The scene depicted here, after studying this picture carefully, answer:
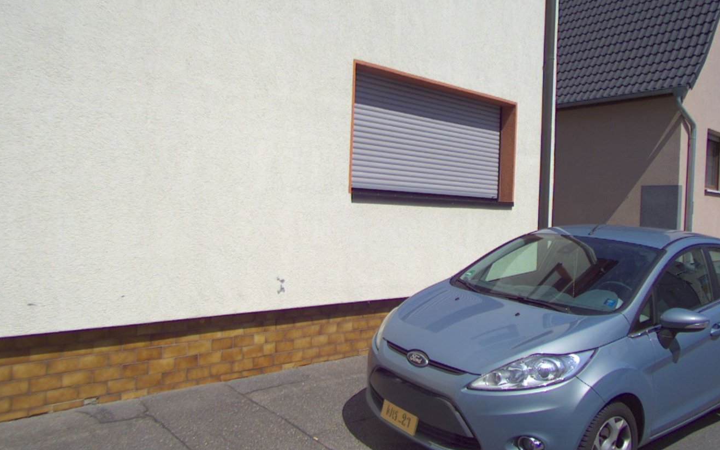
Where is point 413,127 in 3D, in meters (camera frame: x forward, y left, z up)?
(6.02, -0.58, 1.04)

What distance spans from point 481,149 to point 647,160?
6.45 metres

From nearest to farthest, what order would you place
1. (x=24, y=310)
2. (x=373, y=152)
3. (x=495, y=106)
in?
(x=24, y=310) < (x=373, y=152) < (x=495, y=106)

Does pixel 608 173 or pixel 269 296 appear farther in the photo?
pixel 608 173

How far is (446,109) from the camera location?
20.8 ft

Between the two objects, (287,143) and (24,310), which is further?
(287,143)

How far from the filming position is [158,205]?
158 inches

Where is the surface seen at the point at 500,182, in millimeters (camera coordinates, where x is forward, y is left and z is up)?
(7035, -1800, 530)

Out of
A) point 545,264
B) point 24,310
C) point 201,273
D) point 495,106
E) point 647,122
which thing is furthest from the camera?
point 647,122

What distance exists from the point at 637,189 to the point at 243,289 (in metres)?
9.89

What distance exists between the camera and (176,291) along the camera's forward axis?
4.15 meters

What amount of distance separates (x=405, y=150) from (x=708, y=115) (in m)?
9.19

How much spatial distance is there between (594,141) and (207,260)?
10.4m

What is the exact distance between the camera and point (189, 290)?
13.8ft

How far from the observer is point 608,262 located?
4.84m

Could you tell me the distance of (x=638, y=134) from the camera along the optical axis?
1156cm

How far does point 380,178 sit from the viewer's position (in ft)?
18.8

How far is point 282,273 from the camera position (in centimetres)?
480

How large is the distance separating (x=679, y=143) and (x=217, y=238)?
10139 millimetres

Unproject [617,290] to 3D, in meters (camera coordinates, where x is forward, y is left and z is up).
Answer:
(4.67, -2.19, -0.54)

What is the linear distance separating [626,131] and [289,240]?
9567mm

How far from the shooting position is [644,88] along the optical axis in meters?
11.1

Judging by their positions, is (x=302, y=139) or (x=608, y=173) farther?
(x=608, y=173)
